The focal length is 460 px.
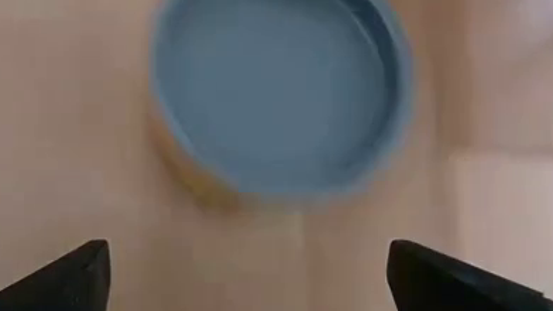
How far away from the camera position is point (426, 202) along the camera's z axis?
0.152 m

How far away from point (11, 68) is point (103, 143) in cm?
3.3

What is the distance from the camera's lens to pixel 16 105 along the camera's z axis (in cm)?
11.9

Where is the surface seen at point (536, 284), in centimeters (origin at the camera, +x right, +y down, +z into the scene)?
(8.3, 4.2, 15.8)

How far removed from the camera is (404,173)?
15.2cm

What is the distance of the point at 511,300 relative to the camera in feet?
0.258

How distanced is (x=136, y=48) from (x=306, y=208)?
69mm

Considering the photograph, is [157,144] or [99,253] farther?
[157,144]

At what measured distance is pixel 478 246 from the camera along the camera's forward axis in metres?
0.154

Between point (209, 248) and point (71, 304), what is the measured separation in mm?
53

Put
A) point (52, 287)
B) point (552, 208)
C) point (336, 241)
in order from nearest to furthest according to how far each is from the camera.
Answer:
point (52, 287) < point (336, 241) < point (552, 208)

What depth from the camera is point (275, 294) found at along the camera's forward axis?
0.130m

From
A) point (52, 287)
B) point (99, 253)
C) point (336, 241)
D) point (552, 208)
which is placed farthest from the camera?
point (552, 208)

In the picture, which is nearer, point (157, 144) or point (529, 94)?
point (157, 144)

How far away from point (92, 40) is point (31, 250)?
0.062 m

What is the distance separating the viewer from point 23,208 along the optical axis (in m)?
0.114

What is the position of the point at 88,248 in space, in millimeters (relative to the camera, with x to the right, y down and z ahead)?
(-41, 20, 94)

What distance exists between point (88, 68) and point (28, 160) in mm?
31

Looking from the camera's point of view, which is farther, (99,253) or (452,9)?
(452,9)

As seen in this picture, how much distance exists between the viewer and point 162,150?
12.9 centimetres

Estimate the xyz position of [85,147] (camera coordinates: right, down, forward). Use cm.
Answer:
(-5.3, -0.2, 12.2)

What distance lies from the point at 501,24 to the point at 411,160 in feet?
0.213

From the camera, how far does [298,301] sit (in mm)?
132
